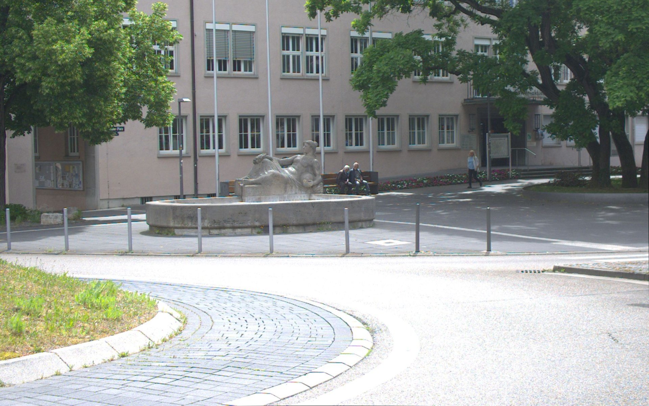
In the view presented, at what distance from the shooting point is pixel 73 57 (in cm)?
3099

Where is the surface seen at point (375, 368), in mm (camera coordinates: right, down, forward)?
(447, 1420, 9775)

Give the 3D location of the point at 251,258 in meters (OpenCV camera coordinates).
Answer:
(-1.45, 1.21, 23.60)

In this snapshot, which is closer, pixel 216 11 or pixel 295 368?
pixel 295 368

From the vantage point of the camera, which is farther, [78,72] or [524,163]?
[524,163]

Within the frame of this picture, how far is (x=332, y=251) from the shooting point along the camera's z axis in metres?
24.8

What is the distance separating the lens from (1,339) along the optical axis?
31.2 feet

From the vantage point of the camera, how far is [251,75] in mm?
48472

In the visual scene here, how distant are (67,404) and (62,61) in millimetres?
24759

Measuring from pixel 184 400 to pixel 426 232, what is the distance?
67.0 feet

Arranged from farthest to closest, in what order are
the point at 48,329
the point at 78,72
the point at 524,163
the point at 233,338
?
the point at 524,163
the point at 78,72
the point at 233,338
the point at 48,329

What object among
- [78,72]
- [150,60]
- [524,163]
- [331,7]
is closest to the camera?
[78,72]

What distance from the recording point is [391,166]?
53.4 metres

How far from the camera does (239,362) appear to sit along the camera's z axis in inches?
388

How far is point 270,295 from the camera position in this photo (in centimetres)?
1578

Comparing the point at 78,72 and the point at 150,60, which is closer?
the point at 78,72

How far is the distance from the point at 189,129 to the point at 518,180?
663 inches

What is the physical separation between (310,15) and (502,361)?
41.3 metres

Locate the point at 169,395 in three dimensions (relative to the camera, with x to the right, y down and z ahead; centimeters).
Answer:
(-109, 139, 825)

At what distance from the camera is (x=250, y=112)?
48572 millimetres

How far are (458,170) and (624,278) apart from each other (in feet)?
124

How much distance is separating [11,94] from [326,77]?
18374mm

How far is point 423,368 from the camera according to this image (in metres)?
9.75
